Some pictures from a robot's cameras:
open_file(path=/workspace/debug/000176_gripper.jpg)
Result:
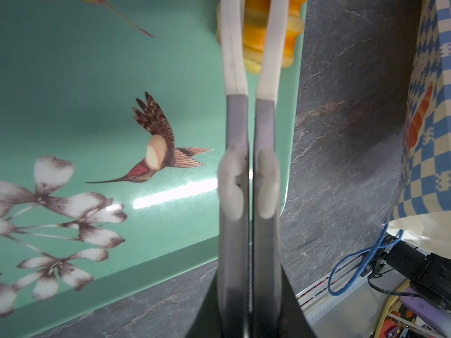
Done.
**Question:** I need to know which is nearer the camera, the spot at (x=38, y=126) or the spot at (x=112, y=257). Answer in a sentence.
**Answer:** Measured from the camera, the closer of the spot at (x=38, y=126) and the spot at (x=112, y=257) is the spot at (x=38, y=126).

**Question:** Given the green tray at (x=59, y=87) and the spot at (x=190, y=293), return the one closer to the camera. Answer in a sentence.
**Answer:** Of the green tray at (x=59, y=87) and the spot at (x=190, y=293), the lower depth value goes to the green tray at (x=59, y=87).

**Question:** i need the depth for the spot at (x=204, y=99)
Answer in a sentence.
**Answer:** The spot at (x=204, y=99) lies at roughly 0.144 meters from the camera.

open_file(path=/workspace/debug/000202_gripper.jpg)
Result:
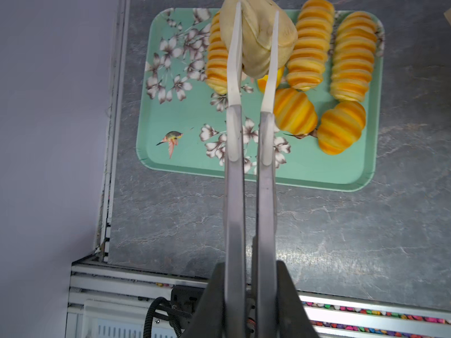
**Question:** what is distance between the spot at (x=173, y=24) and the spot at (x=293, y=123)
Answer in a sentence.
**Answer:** A straight line from the spot at (x=173, y=24) to the spot at (x=293, y=123) would be 0.322 meters long.

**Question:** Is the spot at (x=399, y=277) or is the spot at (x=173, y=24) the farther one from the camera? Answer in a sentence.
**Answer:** Seen from the camera, of the spot at (x=399, y=277) and the spot at (x=173, y=24) the further one is the spot at (x=173, y=24).

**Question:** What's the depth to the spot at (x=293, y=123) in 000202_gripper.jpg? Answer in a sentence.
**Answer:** Looking through the camera, the spot at (x=293, y=123) in 000202_gripper.jpg is about 0.312 meters away.

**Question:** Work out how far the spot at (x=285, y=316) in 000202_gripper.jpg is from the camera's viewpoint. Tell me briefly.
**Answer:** The depth of the spot at (x=285, y=316) in 000202_gripper.jpg is 0.063 meters.

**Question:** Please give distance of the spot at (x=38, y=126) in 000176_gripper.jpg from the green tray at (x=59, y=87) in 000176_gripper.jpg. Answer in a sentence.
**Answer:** The estimated distance from the green tray at (x=59, y=87) in 000176_gripper.jpg to the spot at (x=38, y=126) in 000176_gripper.jpg is 0.023 meters.

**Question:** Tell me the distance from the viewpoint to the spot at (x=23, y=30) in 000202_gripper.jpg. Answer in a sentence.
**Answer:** From where the picture was taken, the spot at (x=23, y=30) in 000202_gripper.jpg is about 0.333 meters away.

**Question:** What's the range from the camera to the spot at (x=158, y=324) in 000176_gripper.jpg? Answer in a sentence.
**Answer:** Seen from the camera, the spot at (x=158, y=324) in 000176_gripper.jpg lies at a depth of 0.213 meters.

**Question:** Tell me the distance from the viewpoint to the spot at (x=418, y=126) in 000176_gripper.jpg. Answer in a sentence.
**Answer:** The distance from the camera to the spot at (x=418, y=126) in 000176_gripper.jpg is 0.179 meters.

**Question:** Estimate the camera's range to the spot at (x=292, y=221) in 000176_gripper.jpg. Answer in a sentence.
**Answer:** Looking through the camera, the spot at (x=292, y=221) in 000176_gripper.jpg is about 0.245 meters away.

